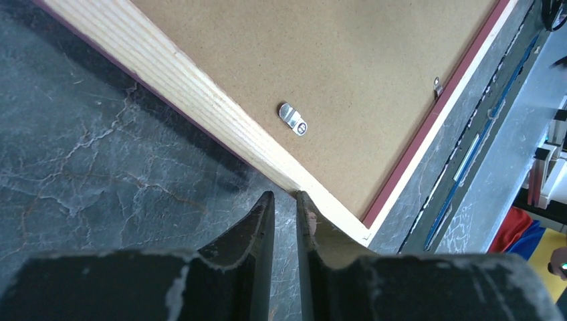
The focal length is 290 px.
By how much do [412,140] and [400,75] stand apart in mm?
65

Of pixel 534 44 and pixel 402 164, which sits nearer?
pixel 402 164

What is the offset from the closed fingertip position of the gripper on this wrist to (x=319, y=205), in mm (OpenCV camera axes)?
(20, 7, 16)

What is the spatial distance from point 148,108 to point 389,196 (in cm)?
18.0

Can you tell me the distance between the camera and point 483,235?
63.0 centimetres

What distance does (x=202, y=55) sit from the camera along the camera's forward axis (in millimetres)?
104

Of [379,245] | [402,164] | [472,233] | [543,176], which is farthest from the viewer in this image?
[543,176]

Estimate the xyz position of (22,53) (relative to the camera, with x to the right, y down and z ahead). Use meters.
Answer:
(-0.075, -0.030, 0.081)

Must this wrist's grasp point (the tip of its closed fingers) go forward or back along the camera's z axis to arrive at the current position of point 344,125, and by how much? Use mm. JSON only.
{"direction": "forward", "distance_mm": 23}

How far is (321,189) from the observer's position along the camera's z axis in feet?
0.532

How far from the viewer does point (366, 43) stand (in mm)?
162

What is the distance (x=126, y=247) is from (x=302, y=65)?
4.40 inches

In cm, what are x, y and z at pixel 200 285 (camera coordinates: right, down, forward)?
(-1.1, 1.6, 3.7)

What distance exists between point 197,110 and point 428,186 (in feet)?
0.970

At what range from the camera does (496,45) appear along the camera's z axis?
0.319 metres

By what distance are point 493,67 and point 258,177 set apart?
33.4 cm

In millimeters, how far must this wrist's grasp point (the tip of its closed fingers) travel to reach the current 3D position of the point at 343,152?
53

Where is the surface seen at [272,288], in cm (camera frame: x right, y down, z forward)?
(-1.1, 8.6, 19.5)

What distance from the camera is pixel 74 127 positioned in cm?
9.5

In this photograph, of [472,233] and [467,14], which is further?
[472,233]

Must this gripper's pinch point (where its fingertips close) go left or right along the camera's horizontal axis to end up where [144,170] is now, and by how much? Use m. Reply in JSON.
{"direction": "left", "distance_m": 0.055}

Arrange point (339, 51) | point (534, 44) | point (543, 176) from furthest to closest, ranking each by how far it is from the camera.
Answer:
point (543, 176) → point (534, 44) → point (339, 51)

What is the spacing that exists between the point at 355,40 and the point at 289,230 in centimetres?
11.9

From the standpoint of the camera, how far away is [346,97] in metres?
0.166

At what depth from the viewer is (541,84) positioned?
0.515m

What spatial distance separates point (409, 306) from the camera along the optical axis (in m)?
0.030
